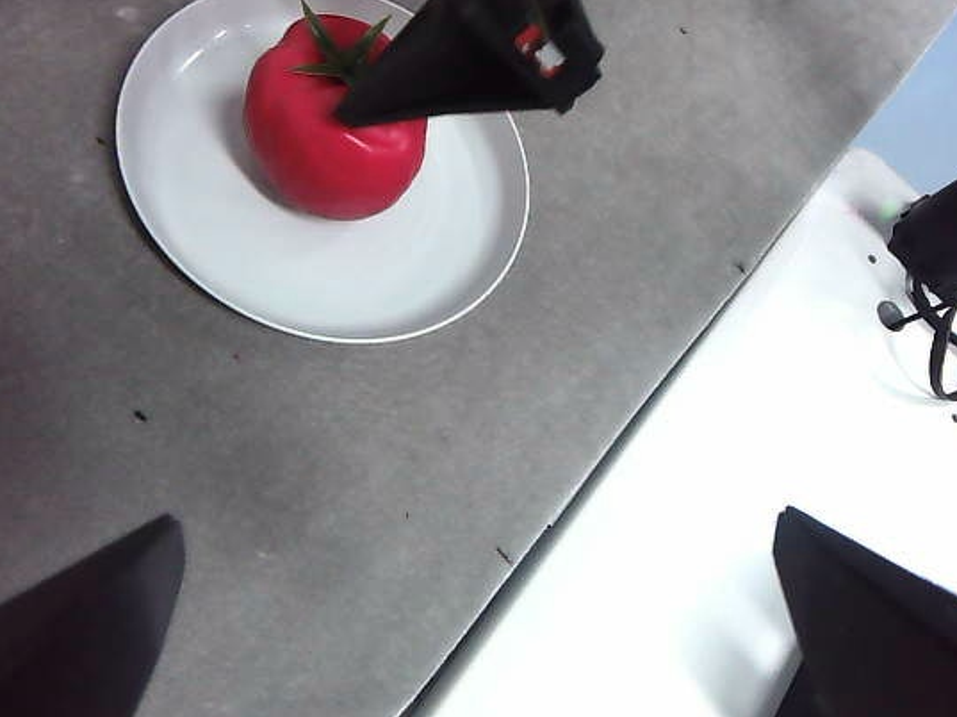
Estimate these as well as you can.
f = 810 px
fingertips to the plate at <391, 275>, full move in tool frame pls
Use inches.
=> 1.7 in left, then 1.3 in down, then 10.0 in forward.
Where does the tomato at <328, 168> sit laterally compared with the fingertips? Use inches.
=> 2.5 in left.
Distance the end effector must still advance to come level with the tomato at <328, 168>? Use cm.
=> About 22.8 cm.
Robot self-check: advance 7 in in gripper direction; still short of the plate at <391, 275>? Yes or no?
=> Yes.
